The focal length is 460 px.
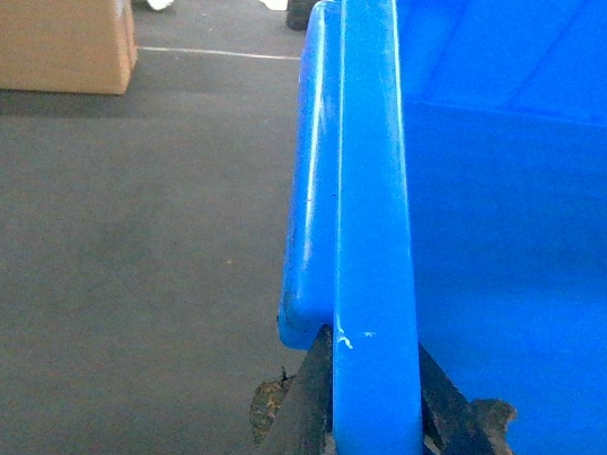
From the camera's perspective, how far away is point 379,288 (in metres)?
0.081

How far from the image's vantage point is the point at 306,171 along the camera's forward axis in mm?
106

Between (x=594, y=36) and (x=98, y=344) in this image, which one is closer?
(x=594, y=36)

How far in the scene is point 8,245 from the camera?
0.538m

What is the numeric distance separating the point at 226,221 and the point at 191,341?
22.0 cm

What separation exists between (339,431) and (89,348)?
41.1 centimetres

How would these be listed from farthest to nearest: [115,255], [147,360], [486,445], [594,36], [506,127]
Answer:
[115,255]
[147,360]
[506,127]
[594,36]
[486,445]

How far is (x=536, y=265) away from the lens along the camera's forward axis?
10.36 inches

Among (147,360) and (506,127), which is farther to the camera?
(147,360)

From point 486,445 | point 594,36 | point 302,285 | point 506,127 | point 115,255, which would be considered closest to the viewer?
point 486,445

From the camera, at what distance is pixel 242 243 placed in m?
0.588

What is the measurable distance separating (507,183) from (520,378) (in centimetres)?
12.4

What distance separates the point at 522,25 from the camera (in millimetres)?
241

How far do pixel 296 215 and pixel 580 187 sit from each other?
0.267 meters

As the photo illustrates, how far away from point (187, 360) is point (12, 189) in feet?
1.317

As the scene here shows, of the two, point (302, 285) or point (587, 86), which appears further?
point (587, 86)

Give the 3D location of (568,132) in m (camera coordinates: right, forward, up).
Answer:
(0.184, 0.308, 0.066)

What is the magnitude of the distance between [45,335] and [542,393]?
0.414 meters

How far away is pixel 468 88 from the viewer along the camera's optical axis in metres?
0.288

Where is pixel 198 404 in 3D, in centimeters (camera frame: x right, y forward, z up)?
(-8.9, 38.3, -14.9)

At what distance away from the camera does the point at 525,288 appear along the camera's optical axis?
0.835 ft

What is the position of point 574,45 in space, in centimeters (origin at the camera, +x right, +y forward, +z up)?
(15.5, 25.4, 10.5)

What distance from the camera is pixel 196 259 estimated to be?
0.551 meters
